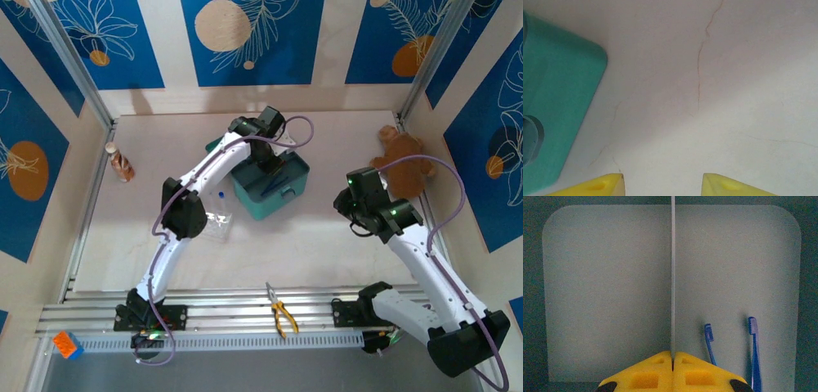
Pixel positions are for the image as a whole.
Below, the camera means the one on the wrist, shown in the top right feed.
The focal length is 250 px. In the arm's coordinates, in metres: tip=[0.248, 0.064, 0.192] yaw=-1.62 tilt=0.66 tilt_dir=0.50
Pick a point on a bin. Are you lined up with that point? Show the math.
Bin: pixel (552, 90)
Spot straight below the gripper: (728, 143)
Offset right in the image ~ -0.162 m
Offset up in the image ~ 0.052 m
Image right, in the arm's axes = (cos(yaw), sin(yaw)) = (cos(-1.62), sin(-1.62)) = (-0.049, -0.999)
Image up, in the arm's axes = (-sin(yaw), cos(yaw)) = (0.999, -0.049)
Move = offset right * image right + offset up * image up = -0.162 * (-0.049, -0.999) + 0.052 * (0.999, -0.049) = (0.060, 0.159) m
Target = tip + move = (0.248, 0.064) + (0.060, 0.159) = (0.308, 0.223) m
Length of the move = sqrt(0.060**2 + 0.159**2) = 0.170 m
Lined up (within 0.02 m)? 0.170 >= 0.02, so no
